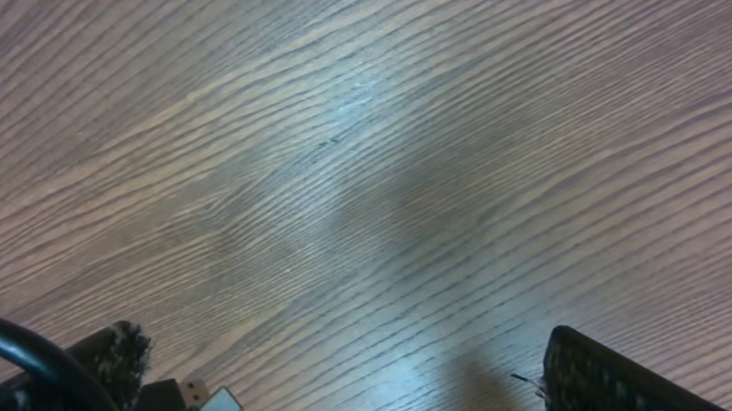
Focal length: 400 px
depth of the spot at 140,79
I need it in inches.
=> 10.8 inches.
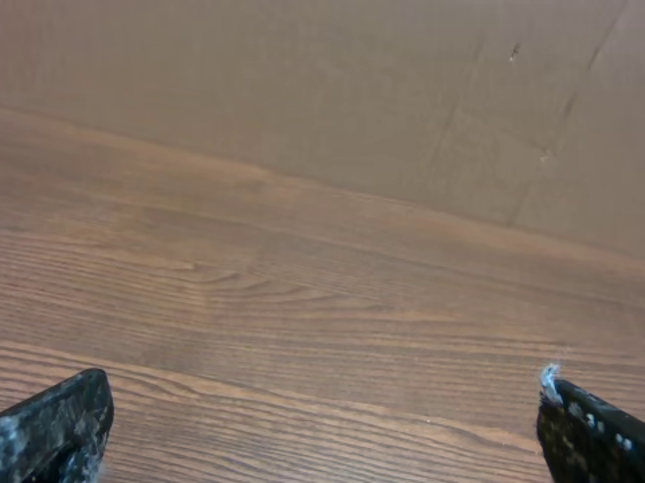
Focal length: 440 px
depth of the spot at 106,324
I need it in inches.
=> 12.4 inches.
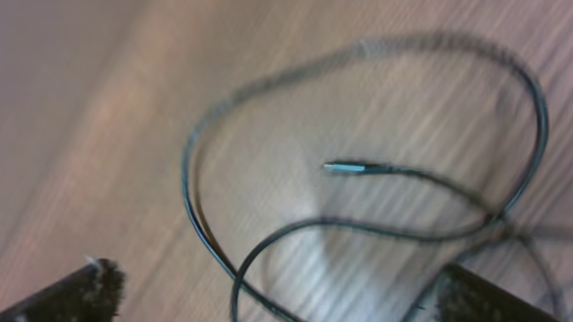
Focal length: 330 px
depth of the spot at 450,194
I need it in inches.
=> 7.8 inches.
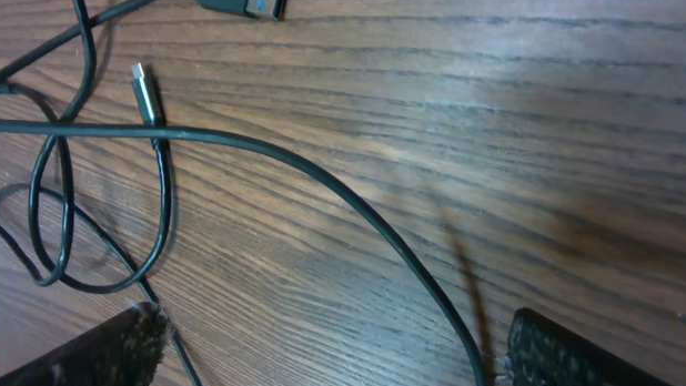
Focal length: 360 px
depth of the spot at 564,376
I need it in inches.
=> 2.9 inches.
